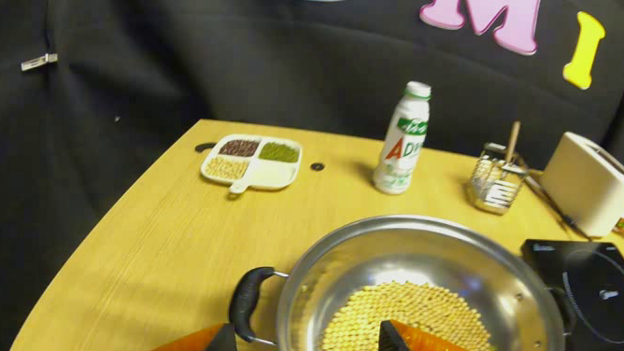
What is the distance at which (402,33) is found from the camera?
61.1cm

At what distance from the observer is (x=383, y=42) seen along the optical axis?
0.63 m

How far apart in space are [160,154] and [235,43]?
15.45 inches

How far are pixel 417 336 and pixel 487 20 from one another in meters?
0.81

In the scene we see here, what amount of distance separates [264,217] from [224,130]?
336 mm

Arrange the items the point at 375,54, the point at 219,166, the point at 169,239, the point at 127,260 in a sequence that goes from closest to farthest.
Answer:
the point at 127,260
the point at 169,239
the point at 219,166
the point at 375,54

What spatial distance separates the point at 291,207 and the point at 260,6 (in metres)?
0.50

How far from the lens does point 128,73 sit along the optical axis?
0.59m

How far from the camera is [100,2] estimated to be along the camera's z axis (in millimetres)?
464

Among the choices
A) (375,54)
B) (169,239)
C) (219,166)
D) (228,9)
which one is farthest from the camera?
(375,54)

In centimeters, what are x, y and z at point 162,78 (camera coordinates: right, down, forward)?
(-36.0, -27.0, 62.6)

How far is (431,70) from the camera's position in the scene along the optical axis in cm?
66.6

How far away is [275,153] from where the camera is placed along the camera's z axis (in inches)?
21.50

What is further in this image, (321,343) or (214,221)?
(214,221)

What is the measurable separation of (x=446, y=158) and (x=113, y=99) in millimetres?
833

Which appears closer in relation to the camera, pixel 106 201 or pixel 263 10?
pixel 263 10

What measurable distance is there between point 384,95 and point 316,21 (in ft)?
0.88

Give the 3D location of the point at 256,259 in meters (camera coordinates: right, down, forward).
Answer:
(-0.065, 0.111, 0.333)

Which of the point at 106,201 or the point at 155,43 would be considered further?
the point at 106,201

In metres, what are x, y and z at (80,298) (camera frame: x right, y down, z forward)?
(-0.252, 0.147, 0.226)

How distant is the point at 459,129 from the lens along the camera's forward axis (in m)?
0.76

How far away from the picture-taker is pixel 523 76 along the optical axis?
0.64m

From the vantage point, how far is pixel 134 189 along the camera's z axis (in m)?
0.41
